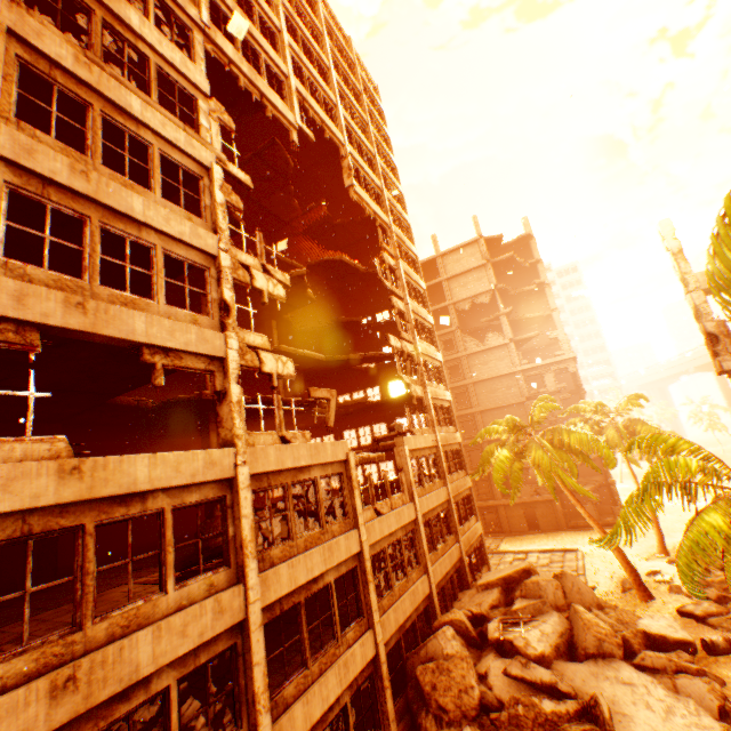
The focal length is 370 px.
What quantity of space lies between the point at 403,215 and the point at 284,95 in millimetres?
14134

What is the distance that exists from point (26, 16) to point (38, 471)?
9.11 metres

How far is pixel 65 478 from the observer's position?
5.95 m

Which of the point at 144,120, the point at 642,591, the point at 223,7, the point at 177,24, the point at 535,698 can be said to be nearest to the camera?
the point at 144,120

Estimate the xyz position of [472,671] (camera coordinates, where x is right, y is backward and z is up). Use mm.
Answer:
(3433, -11750, -9822)

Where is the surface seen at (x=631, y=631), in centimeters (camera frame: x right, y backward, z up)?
(984, -1355, -984)

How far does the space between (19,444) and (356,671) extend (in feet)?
34.1

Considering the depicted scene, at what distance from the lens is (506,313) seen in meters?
38.6

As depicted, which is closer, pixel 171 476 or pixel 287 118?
pixel 171 476

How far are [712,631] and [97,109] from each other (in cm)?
2606

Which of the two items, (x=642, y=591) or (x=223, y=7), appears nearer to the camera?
(x=223, y=7)

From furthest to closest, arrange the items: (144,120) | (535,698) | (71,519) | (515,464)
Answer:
(515,464), (535,698), (144,120), (71,519)

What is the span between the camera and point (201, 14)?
12.6 metres

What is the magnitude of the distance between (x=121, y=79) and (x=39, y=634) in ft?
41.7

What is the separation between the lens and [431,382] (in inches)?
962

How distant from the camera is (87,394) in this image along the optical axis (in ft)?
37.4

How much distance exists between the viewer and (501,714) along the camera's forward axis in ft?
33.1

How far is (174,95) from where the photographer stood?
1481 cm

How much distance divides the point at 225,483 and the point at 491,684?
10726mm

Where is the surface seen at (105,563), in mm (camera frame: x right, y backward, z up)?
(-10681, -15023, -8146)

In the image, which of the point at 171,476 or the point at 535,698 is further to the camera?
the point at 535,698

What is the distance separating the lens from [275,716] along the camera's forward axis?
26.7 ft

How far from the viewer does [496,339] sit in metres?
38.8
